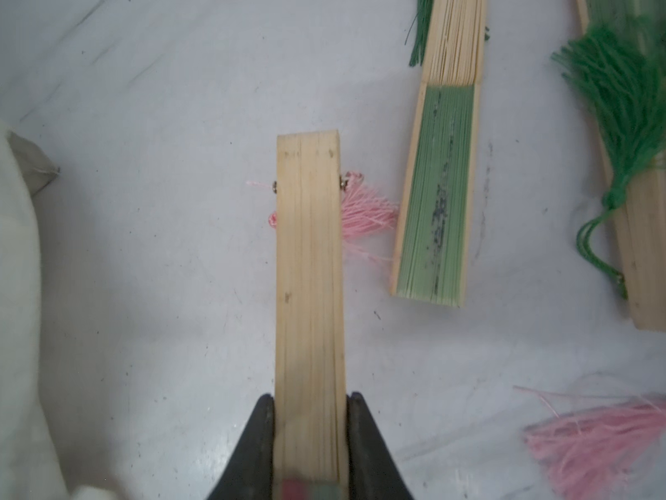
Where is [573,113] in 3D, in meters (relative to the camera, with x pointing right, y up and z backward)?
(0.122, 0.065, -0.152)

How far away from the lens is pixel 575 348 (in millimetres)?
142

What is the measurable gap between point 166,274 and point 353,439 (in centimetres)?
15.6

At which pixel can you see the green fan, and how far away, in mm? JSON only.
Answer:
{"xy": [437, 193], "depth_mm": 148}

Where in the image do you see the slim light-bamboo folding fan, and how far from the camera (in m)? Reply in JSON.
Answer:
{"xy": [309, 281], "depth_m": 0.087}

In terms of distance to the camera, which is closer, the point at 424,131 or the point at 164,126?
the point at 424,131

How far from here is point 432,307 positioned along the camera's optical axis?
0.499ft

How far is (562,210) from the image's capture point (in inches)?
5.85

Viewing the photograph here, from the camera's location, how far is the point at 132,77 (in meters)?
0.189

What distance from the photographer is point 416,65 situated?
6.47 inches

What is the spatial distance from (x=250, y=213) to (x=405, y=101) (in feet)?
0.357

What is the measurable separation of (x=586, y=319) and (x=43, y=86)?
0.380 m

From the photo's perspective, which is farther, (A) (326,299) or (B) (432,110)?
(B) (432,110)

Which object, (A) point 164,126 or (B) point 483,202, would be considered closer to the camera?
(B) point 483,202

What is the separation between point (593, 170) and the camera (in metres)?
0.148

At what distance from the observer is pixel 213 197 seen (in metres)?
0.173

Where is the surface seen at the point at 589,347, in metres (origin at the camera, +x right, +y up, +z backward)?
(0.121, -0.043, -0.142)

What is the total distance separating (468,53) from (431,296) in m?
0.123

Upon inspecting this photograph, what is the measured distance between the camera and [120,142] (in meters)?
0.185
